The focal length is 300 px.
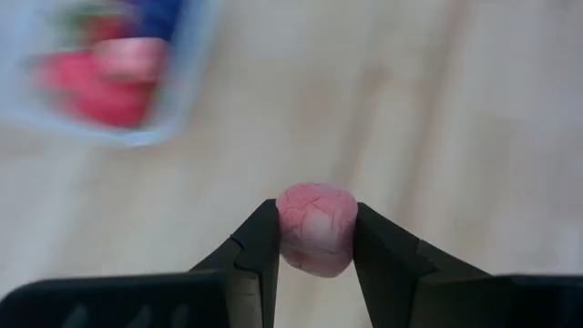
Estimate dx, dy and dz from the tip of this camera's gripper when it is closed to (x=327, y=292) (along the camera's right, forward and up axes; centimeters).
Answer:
(1.5, 10.9, -7.5)

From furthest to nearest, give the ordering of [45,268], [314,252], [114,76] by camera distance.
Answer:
[45,268] > [114,76] > [314,252]

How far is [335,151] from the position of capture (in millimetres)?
236

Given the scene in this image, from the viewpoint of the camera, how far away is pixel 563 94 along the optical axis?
0.26 metres

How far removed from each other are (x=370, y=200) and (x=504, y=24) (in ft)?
0.67

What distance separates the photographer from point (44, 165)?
222mm

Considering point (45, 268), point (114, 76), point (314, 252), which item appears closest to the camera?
point (314, 252)

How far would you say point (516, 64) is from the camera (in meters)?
0.26

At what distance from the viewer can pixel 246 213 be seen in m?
0.23

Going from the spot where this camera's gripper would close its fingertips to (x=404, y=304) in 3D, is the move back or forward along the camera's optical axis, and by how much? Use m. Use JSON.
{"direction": "back", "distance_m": 0.045}

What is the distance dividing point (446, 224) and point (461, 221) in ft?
0.04

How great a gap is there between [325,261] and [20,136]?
26.0 cm

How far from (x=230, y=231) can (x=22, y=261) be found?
149 mm

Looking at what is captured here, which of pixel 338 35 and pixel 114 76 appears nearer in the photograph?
pixel 114 76

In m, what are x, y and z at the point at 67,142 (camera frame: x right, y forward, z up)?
(-0.175, 0.225, 0.018)

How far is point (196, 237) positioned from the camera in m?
0.22

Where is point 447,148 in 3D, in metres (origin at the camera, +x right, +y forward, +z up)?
(0.126, 0.241, 0.015)

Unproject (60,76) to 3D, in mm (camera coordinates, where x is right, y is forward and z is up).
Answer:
(-148, 184, 57)

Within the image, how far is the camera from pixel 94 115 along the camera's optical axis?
193 mm

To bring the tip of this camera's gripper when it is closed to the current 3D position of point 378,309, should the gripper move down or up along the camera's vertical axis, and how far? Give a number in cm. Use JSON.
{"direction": "down", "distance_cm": 2.0}

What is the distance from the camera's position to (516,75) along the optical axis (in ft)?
0.84

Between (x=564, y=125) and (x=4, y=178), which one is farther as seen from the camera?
(x=564, y=125)

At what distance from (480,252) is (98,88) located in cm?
30.1

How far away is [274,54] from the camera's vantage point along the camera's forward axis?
246 mm

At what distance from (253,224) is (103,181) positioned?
192mm

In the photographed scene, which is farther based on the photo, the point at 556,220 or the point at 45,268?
the point at 556,220

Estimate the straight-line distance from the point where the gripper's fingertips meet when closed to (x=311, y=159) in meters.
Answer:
0.13
